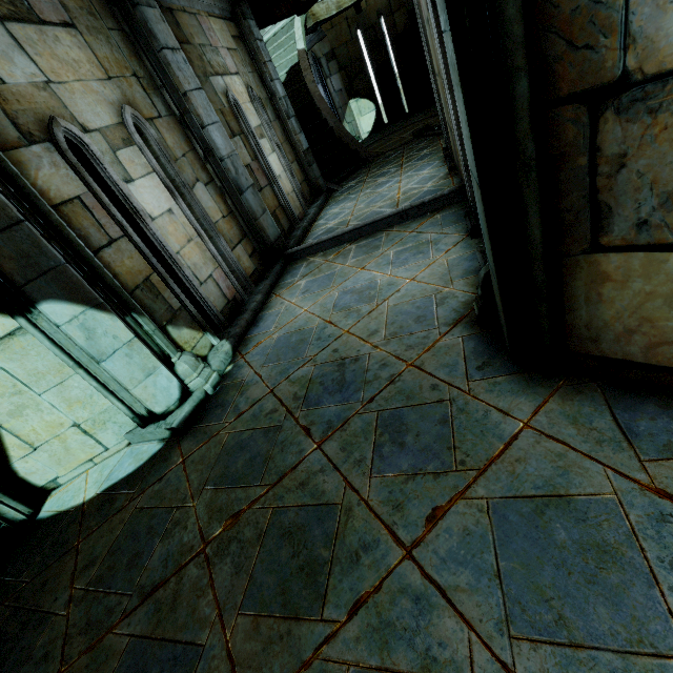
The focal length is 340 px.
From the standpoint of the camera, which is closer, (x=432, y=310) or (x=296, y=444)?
(x=296, y=444)

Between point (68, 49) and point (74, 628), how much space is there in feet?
15.8

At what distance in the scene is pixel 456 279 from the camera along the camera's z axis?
329 cm

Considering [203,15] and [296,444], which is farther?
[203,15]

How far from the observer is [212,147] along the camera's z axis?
15.8ft

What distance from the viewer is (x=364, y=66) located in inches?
538

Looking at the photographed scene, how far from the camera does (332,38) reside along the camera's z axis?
43.1 ft

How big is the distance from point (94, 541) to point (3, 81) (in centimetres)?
370

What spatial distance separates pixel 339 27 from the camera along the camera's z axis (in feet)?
42.5

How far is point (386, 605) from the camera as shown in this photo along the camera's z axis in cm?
151

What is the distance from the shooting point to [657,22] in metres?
0.99

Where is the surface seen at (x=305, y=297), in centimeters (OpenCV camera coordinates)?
(-41, -52, 447)

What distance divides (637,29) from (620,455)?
5.40ft

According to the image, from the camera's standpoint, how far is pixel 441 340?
271 centimetres

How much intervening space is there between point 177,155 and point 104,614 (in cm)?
464

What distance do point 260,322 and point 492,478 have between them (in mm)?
3395

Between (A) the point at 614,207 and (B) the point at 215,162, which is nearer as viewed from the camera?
(A) the point at 614,207

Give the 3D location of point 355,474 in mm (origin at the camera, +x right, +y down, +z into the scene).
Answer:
(121, 860, 2092)

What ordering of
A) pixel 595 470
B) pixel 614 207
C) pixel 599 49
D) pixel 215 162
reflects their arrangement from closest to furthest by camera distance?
pixel 599 49
pixel 614 207
pixel 595 470
pixel 215 162

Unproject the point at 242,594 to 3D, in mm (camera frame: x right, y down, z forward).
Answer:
(-508, 1394, 1816)

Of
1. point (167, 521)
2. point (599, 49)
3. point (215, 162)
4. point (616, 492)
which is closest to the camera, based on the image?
point (599, 49)

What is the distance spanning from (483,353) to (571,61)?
167cm

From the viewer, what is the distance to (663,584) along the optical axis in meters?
1.22
